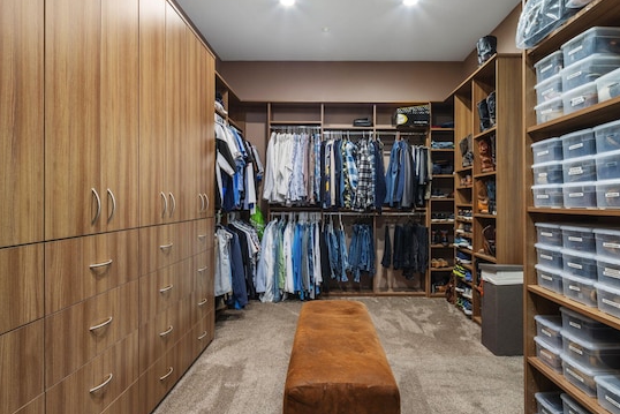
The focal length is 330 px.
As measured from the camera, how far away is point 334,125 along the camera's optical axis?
4.20 m

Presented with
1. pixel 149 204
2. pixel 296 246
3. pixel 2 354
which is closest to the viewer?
pixel 2 354

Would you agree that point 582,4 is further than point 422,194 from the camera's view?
No

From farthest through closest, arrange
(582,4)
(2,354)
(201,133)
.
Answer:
(201,133) → (582,4) → (2,354)

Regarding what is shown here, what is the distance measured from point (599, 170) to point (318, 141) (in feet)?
10.0

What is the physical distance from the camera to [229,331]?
302 cm

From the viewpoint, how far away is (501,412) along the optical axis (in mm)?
1775

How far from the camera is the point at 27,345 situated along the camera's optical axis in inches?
41.6

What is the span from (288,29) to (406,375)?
332 centimetres

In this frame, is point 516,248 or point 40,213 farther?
point 516,248

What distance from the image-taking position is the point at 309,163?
393cm

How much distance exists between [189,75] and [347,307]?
1.86 m

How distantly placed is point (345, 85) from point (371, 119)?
0.54 m

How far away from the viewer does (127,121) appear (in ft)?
5.16

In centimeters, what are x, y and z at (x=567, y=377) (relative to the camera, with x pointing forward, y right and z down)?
(132, 108, 71)

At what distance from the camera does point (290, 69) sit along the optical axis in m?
4.23

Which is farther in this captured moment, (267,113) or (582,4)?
(267,113)

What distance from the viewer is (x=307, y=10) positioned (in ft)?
10.1

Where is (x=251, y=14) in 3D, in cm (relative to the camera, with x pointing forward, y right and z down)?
(318, -54, -183)

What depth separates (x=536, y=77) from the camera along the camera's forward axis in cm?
156

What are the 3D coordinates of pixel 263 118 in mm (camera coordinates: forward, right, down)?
(4329, -589, -1147)

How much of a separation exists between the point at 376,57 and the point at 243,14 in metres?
1.67

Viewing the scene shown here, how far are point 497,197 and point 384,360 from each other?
76.8 inches
